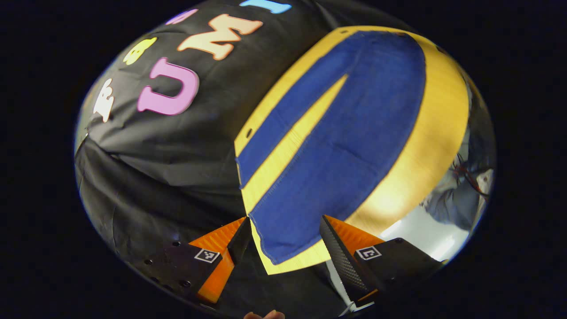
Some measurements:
Looking through the camera, the spot at (188, 213) is about 63.8 cm away.
Looking through the camera, the spot at (246, 107) is about 72.7 cm away.
Looking through the camera, the spot at (187, 116) is about 58.8 cm away.
Looking through the camera, the spot at (172, 153) is about 69.3 cm away.
